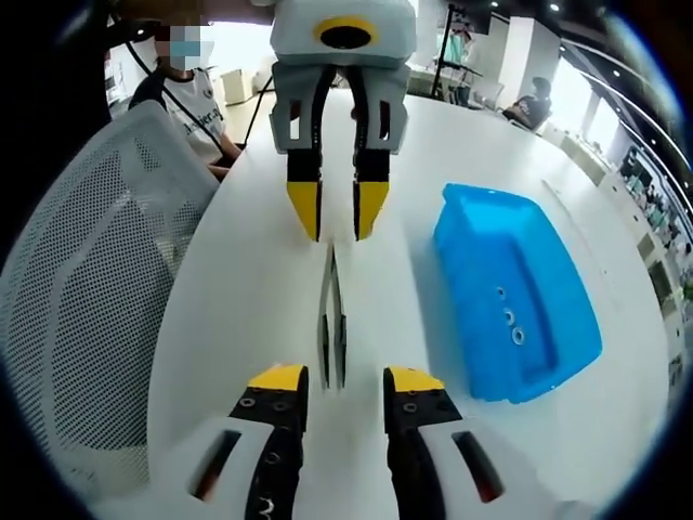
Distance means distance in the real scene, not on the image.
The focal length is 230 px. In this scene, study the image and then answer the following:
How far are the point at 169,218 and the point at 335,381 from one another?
0.758 ft

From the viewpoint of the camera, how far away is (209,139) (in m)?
0.57

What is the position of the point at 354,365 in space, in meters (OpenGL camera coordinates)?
(0.004, -0.064, -0.136)

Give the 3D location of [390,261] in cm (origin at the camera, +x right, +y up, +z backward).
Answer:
(3.4, 0.3, -18.5)

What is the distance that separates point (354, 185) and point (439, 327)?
116mm

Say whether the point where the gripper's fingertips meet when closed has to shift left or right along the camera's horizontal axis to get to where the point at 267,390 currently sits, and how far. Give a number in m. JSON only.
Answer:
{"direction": "left", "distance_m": 0.038}

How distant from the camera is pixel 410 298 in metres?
0.17

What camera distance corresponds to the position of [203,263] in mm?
175

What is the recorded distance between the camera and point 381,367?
5.35 inches

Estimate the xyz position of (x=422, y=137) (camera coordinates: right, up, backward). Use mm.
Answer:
(132, 227, -347)

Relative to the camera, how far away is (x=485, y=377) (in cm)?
11.1

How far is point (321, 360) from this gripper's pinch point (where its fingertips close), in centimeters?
2.4

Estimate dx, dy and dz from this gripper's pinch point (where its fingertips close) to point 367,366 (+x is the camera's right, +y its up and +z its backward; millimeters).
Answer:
(8, -3, -11)

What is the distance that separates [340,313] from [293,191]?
0.09 meters

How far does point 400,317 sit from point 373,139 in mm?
122

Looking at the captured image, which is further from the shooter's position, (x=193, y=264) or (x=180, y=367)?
(x=193, y=264)

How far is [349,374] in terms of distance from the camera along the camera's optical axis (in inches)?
5.23

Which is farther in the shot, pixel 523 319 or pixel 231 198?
pixel 231 198

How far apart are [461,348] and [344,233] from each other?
0.14m

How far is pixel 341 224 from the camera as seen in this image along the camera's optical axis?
0.21m

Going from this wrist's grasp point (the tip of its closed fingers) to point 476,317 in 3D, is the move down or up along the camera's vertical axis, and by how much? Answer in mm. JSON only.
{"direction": "up", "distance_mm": 27}

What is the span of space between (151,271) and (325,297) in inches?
7.01

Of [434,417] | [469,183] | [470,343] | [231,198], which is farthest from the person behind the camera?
[469,183]

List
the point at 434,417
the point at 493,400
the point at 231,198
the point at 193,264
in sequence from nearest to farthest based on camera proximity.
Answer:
the point at 434,417
the point at 493,400
the point at 193,264
the point at 231,198

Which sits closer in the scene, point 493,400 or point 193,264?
point 493,400

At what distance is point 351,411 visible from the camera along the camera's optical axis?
0.12 metres

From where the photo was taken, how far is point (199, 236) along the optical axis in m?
0.19
